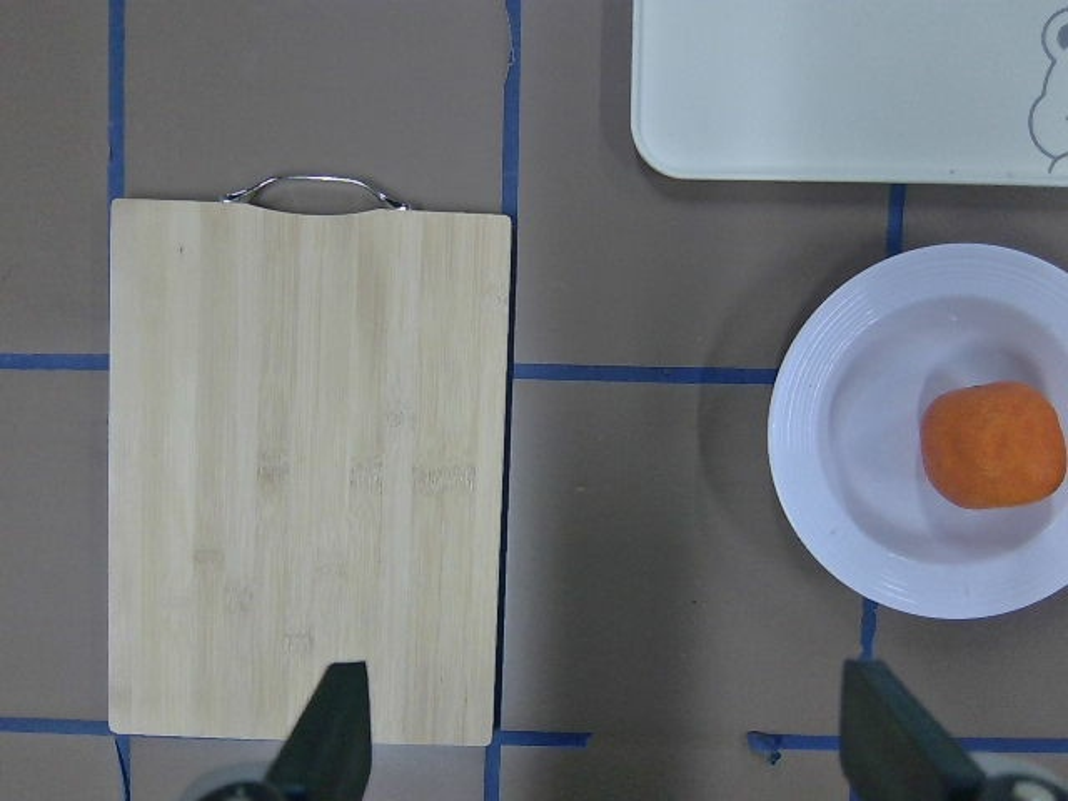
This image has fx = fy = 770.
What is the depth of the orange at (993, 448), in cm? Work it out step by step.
Real size ≈ 7.0 cm
Edge pixels: (983, 386), (1003, 506)
Size in the image = √((1003 − 983)² + (506 − 386)²) = 122 px
Depth = focal length × real size / size in the image = 770 × 7.0 / 122 = 44.2 cm
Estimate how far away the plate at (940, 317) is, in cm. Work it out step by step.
Real size ≈ 21.9 cm
Edge pixels: (917, 249), (917, 614)
Size in the image = 614 − 249 = 365 px
Depth = focal length × real size / size in the image = 770 × 21.9 / 365 = 46.2 cm
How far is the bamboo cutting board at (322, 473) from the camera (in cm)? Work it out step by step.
Real size ≈ 23.9 cm
Edge pixels: (109, 466), (500, 479)
Size in the image = √((500 − 109)² + (479 − 466)²) = 391 px
Depth = focal length × real size / size in the image = 770 × 23.9 / 391 = 47.1 cm
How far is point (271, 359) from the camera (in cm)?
46.6
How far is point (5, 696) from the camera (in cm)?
49.4
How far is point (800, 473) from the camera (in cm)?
46.1
